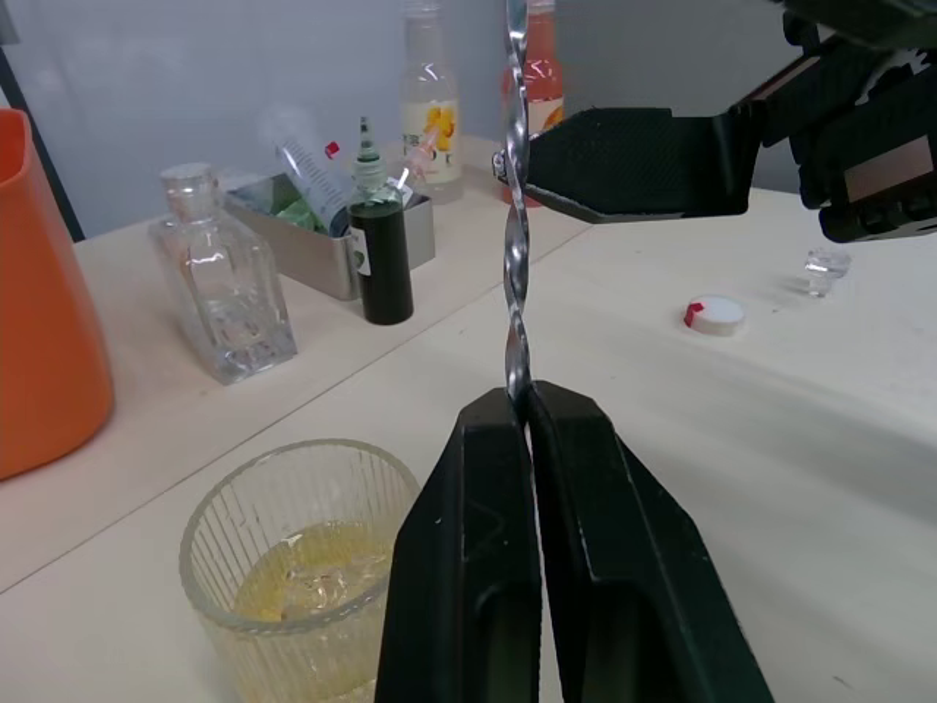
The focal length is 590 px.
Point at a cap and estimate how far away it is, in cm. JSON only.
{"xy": [718, 315], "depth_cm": 39.8}
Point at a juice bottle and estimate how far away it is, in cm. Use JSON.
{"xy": [542, 66], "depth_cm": 56.7}
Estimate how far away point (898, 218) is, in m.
0.132
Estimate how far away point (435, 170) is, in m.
0.599
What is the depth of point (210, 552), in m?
0.177
